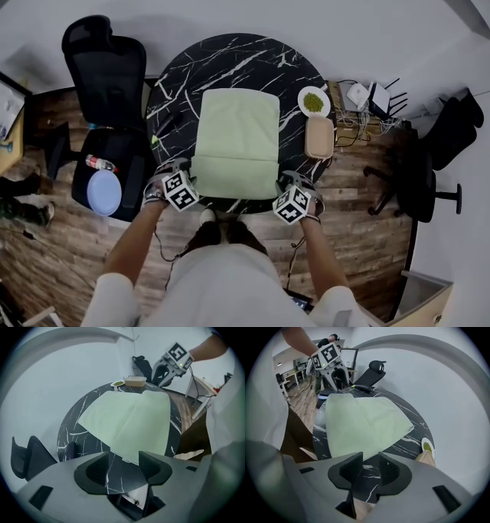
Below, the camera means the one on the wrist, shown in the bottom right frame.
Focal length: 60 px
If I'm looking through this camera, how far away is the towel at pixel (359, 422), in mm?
225 millimetres

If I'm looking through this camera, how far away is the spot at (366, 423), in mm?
234 millimetres

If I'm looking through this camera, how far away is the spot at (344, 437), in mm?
178 millimetres

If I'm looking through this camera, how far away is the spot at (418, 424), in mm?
356 millimetres

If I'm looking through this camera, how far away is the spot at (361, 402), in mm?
311 millimetres

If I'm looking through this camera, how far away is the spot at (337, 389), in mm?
217 millimetres

